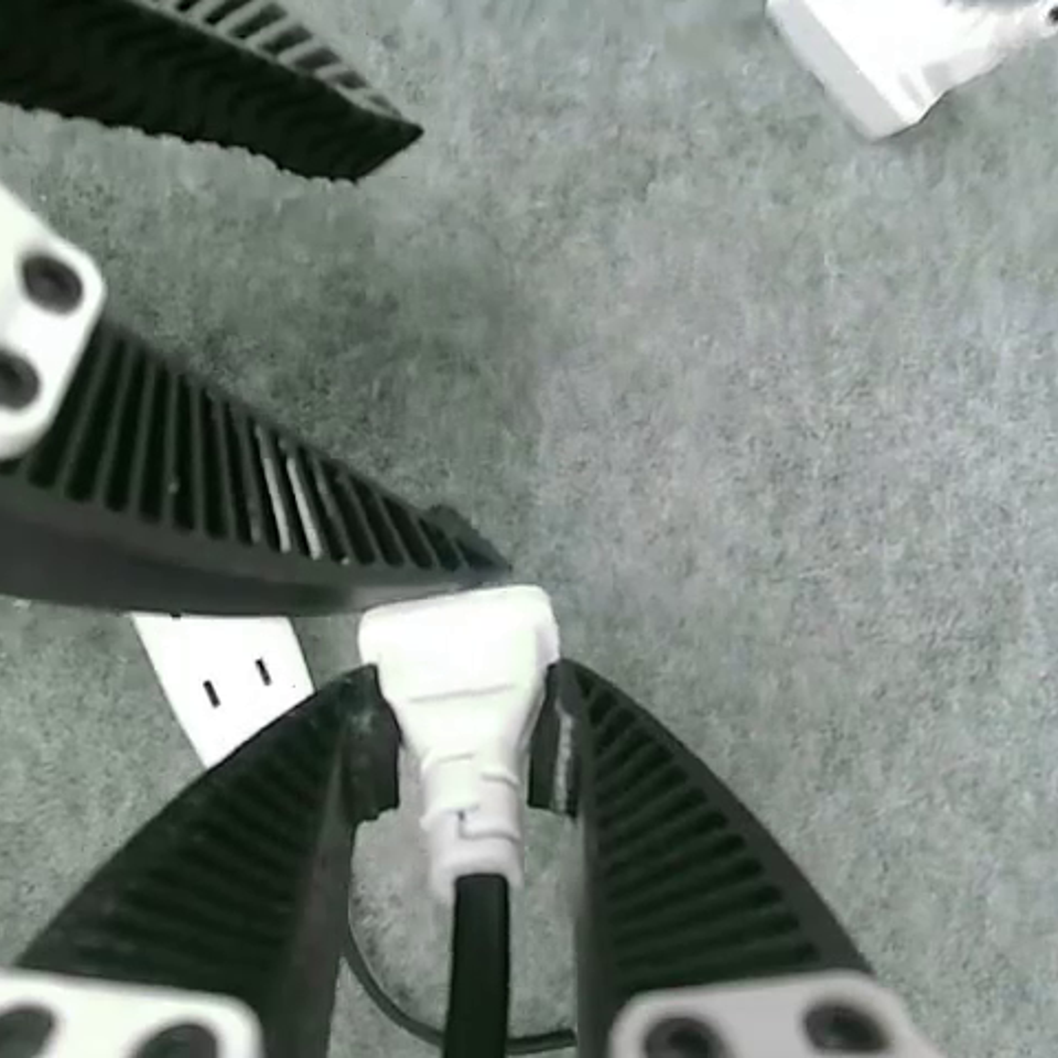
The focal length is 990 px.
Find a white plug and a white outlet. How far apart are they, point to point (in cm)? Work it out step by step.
White plug: at (887, 56), depth: about 25.3 cm
White outlet: at (234, 673), depth: about 21.6 cm
Gap across the image: about 21.6 cm
Depth gap = 25.3 - 21.6 = 3.7 cm
Total distance = sqrt(gap across the image^2 + depth gap^2) = sqrt(21.6^2 + 3.7^2) = 21.9 cm
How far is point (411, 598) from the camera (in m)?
0.116
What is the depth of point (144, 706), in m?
0.230
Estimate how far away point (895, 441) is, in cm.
29.0
